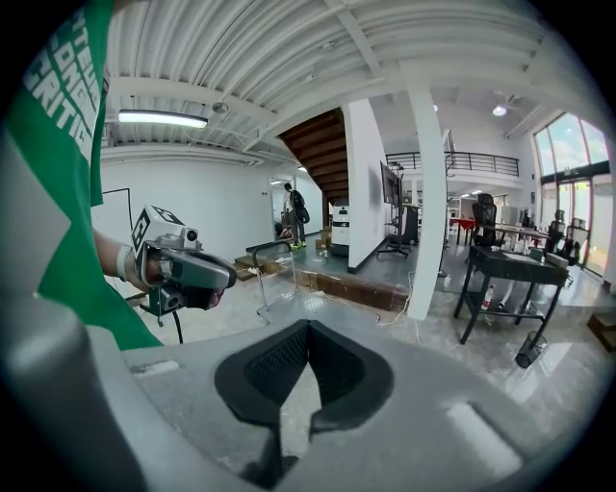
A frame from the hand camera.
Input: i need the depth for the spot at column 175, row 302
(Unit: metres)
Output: 0.18
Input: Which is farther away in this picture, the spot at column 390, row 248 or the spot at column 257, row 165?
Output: spot at column 257, row 165
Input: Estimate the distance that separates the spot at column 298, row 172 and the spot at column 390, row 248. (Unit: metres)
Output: 3.60
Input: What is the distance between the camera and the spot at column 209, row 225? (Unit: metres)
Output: 2.76
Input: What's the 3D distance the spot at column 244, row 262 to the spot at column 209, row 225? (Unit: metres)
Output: 1.13
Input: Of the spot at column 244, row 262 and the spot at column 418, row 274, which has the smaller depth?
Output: spot at column 418, row 274
